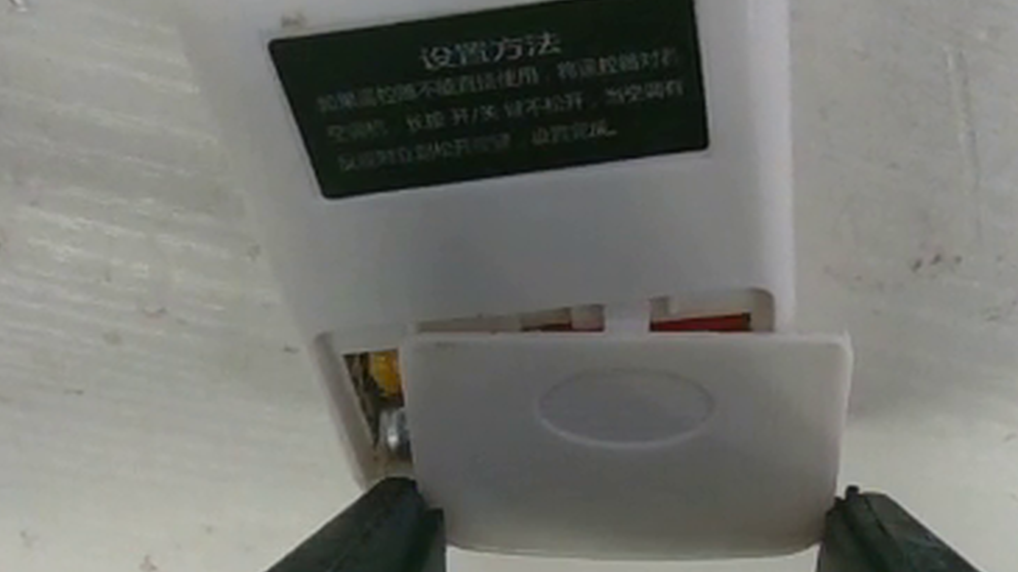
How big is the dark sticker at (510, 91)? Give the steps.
True size ≈ 3.7 cm
Edges: (297, 120), (698, 66)
Size in the image = √((698 − 297)² + (120 − 66)²) = 405 px
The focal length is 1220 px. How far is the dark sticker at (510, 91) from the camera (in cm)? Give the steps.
Distance from the camera = focal length × true size / size in the image = 1220 × 3.7 / 405 = 11.1 cm
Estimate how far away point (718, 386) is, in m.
0.14
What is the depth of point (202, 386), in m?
0.15
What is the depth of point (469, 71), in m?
0.11
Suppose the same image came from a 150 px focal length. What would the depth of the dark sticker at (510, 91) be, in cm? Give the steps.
Distance from the camera = focal length × true size / size in the image = 150 × 3.7 / 405 = 1.4 cm
